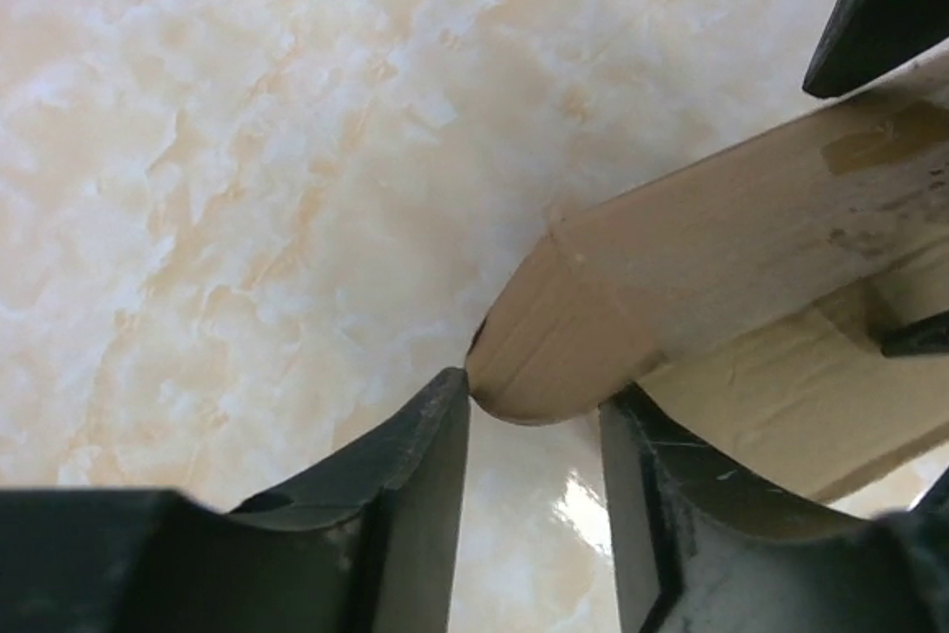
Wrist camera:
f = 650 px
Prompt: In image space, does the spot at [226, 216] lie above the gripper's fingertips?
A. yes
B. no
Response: A.

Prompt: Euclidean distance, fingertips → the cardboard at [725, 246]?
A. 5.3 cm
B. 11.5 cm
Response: A.

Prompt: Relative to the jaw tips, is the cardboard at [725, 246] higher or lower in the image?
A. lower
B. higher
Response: B.

